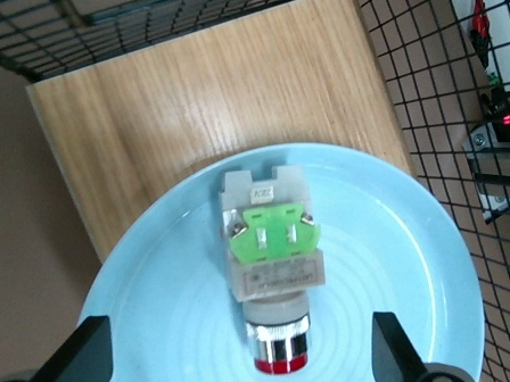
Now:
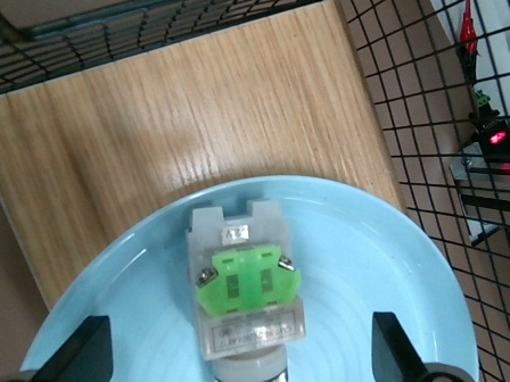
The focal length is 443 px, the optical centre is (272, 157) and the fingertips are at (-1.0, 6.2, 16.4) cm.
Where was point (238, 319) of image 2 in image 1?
[266, 266]
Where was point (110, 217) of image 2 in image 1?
[152, 182]
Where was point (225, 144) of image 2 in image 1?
[251, 118]
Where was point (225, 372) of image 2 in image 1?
[255, 313]
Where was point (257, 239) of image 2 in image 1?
[282, 198]
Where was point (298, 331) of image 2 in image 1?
[319, 278]
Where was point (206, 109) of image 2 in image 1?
[234, 86]
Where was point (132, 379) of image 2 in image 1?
[173, 323]
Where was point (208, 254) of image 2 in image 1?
[239, 210]
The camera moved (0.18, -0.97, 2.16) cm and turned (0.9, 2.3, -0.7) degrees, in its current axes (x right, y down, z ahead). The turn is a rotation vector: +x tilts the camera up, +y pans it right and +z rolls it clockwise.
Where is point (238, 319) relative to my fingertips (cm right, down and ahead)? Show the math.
Same point in image 1: (266, 266)
Lens distortion: small
Without the rotation = (266, 266) rotated by (-0.9, -2.3, 0.7) degrees = (247, 273)
Disparity in y = 273 - 319 = -46 px
Pixels from centre = 273 - 157 = 116 px
Depth = (focal length * move down - pixels from centre * move ahead) / disparity = (443 * (-0.97) - 116 * 2.16) / (-46) = (-429.71 - 250.56) / (-46) = -680.27 / (-46) = 14.8 cm
Right of the camera = (x - centre x) * depth / focal length = (238 - 272) * 14.8 / 443 = -1.1 cm
Down from the camera = (y - centre y) * depth / focal length = (319 - 157) * 14.8 / 443 = 5.4 cm
Offset = (right, down, depth) - fingertips = (-1.1, 5.4, 14.8) - (-1.0, 6.2, 16.4) = (-0.1, -0.8, -1.6) cm
Is that point where the fingertips would close? yes
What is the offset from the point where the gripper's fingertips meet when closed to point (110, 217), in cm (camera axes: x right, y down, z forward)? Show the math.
Same point in image 1: (152, 182)
Lens distortion: small
Without the rotation = (152, 182) rotated by (-0.9, -2.3, 0.7) degrees = (132, 188)
Disparity in y = 188 - 217 = -29 px
Pixels from centre = 188 - 157 = 31 px
Depth = (focal length * move down - pixels from centre * move ahead) / disparity = (443 * (-0.97) - 31 * 2.16) / (-29) = (-429.71 - 66.96) / (-29) = -496.67 / (-29) = 17.1 cm
Right of the camera = (x - centre x) * depth / focal length = (110 - 272) * 17.1 / 443 = -6.3 cm
Down from the camera = (y - centre y) * depth / focal length = (217 - 157) * 17.1 / 443 = 2.3 cm
Offset = (right, down, depth) - fingertips = (-6.3, 2.3, 17.1) - (-1.0, 6.2, 16.4) = (-5.3, -3.9, 0.7) cm
Is that point where the fingertips would close? no
